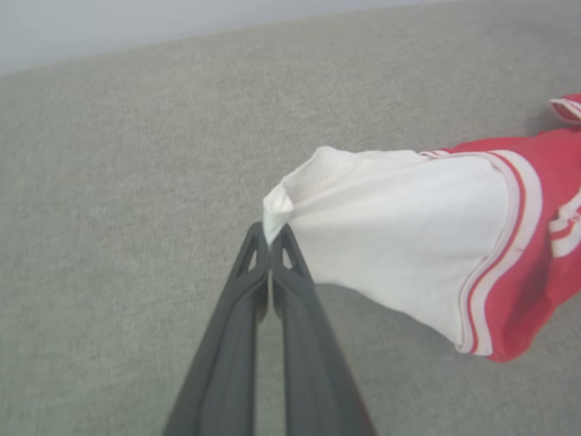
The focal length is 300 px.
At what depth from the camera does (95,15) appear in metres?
0.393

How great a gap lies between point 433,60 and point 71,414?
0.374 metres

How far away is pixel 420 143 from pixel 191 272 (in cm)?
18.7

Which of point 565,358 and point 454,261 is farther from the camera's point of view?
point 565,358

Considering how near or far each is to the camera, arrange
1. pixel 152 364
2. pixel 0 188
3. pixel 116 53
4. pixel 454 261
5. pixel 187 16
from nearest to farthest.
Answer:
1. pixel 454 261
2. pixel 152 364
3. pixel 0 188
4. pixel 116 53
5. pixel 187 16

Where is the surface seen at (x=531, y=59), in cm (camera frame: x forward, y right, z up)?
(27.4, 23.3, 15.3)

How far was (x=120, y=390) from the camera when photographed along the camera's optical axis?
0.503 feet

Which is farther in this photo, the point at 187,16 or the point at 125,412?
the point at 187,16

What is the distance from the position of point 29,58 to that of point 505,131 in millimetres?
620

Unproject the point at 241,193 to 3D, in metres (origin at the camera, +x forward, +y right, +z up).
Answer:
(0.203, -0.034, 0.017)

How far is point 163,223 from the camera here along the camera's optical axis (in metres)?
0.194

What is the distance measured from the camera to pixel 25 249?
18.7 centimetres

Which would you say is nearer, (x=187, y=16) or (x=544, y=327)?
(x=544, y=327)

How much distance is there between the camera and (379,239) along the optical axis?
128 millimetres

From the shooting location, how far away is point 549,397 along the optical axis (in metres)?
0.158

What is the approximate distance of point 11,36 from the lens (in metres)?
0.384

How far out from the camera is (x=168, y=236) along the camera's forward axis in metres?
0.189

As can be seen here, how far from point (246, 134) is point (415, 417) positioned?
0.684 feet

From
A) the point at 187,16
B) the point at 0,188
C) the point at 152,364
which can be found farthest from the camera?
the point at 187,16

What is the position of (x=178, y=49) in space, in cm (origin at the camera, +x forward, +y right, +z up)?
(29.4, -11.5, 17.4)

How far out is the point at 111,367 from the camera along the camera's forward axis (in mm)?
158

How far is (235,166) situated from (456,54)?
240 millimetres

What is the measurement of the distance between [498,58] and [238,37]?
258 millimetres
